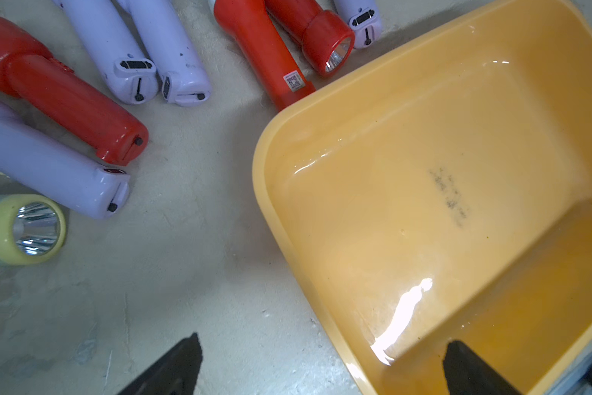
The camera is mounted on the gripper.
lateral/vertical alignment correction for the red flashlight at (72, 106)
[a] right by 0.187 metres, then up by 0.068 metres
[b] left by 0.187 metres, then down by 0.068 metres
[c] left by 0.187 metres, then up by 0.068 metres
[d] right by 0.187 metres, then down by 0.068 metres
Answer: c
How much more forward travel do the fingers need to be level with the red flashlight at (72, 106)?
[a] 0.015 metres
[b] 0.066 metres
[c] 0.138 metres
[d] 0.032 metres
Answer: c
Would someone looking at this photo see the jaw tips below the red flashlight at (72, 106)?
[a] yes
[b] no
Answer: a
